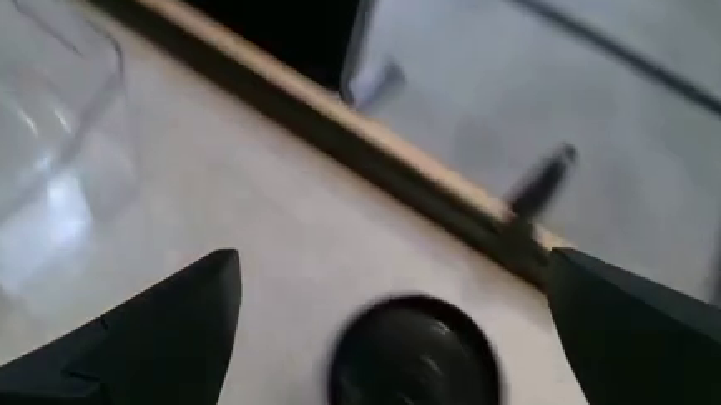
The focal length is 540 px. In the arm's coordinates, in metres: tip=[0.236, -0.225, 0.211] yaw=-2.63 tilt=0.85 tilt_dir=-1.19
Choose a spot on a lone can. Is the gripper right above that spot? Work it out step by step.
Lone can: pixel (416, 382)
Where the gripper would land: (348, 338)
Offset right in the picture ≈ 0.021 m
Offset up in the picture ≈ -0.014 m
Picture right, in the arm's axes = (cos(yaw), sin(yaw)) = (cos(-2.63), sin(-2.63)) = (-0.872, -0.490)
Picture up, in the arm's axes = (-sin(yaw), cos(yaw)) = (0.490, -0.872)
Move = offset right × picture right + offset up × picture up = 0.021 × (-0.872, -0.490) + (-0.014) × (0.490, -0.872) = (-0.025, 0.002) m
Goal = tip + move = (0.236, -0.225) + (-0.025, 0.002) = (0.211, -0.223) m
Length of the move = √((-0.025)² + 0.002²) = 0.025 m
Lined up (within 0.02 m)? 0.025 ≥ 0.02, so no
